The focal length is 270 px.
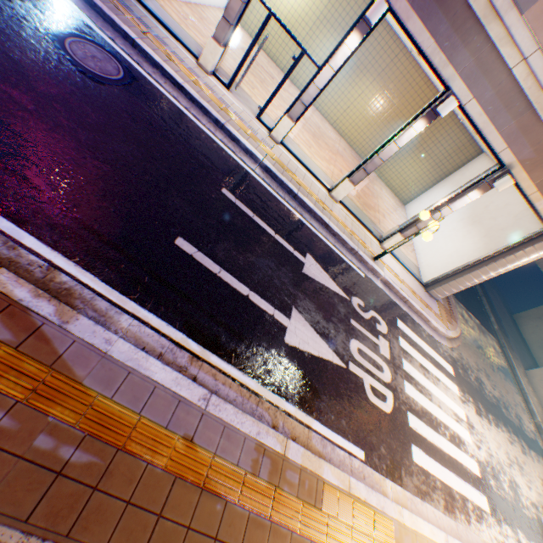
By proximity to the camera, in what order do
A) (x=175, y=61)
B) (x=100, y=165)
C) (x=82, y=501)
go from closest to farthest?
(x=82, y=501) < (x=100, y=165) < (x=175, y=61)

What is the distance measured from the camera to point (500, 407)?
35.6 feet

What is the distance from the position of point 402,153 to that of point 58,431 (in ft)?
56.9

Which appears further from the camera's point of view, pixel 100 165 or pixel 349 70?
pixel 349 70

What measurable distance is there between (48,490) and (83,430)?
47cm

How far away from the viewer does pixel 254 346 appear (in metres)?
4.70

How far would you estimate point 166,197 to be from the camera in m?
5.10

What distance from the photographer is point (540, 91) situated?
6.59m

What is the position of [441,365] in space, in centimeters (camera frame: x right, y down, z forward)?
(582, 320, 928)

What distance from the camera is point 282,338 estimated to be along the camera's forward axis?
5.20 meters

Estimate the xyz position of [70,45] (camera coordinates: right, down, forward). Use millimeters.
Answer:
(-4033, -4545, 5457)

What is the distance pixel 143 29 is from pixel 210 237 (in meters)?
6.38

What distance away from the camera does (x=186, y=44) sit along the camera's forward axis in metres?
8.17

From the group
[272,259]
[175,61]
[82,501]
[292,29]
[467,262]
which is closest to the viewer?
[82,501]

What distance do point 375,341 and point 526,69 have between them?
7.44m

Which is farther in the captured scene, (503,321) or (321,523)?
(503,321)

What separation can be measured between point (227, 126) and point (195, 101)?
1.01m

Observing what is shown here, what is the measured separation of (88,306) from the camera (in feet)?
11.1

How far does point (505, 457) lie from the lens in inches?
350

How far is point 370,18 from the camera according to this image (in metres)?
6.32

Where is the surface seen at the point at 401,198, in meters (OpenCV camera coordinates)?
(7.88, -4.44, 16.44)

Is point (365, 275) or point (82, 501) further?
point (365, 275)

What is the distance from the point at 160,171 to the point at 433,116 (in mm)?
7411
